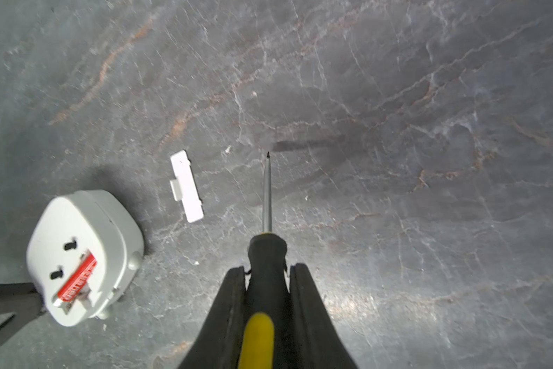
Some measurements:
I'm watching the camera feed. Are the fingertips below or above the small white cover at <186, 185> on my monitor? In the camera image, the fingertips are below the small white cover at <186, 185>.
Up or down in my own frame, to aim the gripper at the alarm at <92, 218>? In the gripper's frame, pointing straight at the alarm at <92, 218> requires the gripper to move down.
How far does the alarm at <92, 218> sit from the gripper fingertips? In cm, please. Roughly 18.4 cm.
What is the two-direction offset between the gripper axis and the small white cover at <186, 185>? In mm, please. It's 72 mm to the left and 30 mm down.
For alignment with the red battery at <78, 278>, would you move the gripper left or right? The red battery at <78, 278>? left.
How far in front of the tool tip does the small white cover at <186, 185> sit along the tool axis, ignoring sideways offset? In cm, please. Around 11.1 cm to go.
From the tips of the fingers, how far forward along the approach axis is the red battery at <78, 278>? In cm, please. Roughly 6.8 cm.
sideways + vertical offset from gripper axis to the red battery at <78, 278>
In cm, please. The alignment correction needed for the red battery at <78, 278> in the end effector's frame is 15.9 cm to the left and 8.8 cm down.
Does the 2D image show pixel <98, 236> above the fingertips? Yes.
